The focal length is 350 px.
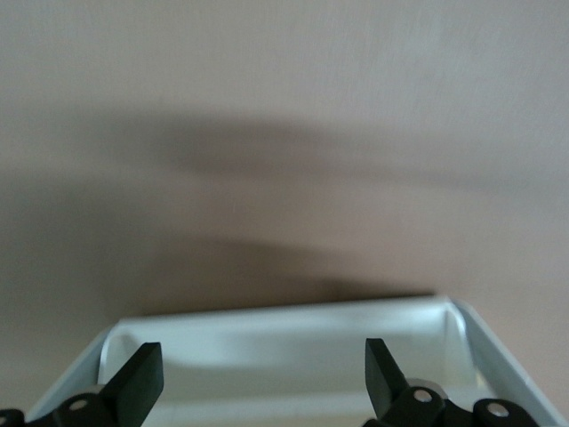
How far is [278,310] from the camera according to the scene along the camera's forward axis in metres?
0.253

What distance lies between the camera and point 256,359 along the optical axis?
25.0cm

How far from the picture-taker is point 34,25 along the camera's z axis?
0.205 m

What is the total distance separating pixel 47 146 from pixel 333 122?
0.628ft

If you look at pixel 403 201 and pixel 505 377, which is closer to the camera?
pixel 505 377

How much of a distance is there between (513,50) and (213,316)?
0.260 meters

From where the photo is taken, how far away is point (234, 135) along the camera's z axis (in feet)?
0.734

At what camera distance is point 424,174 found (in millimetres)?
228

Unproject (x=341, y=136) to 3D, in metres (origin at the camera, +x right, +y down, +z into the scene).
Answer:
(0.035, -0.052, 0.222)

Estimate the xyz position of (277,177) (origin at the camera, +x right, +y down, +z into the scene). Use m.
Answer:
(-0.006, -0.027, 0.232)

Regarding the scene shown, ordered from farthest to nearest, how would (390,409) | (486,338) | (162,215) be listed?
(162,215) → (486,338) → (390,409)

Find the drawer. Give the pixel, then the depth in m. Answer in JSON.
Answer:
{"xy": [293, 343], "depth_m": 0.246}

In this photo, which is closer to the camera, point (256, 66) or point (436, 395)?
point (436, 395)

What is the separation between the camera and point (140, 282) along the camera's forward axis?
10.35 inches

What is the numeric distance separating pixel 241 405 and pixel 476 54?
25.6cm

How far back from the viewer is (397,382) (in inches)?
4.53

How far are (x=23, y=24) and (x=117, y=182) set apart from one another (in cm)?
10.5

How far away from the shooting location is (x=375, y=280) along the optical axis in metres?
0.255
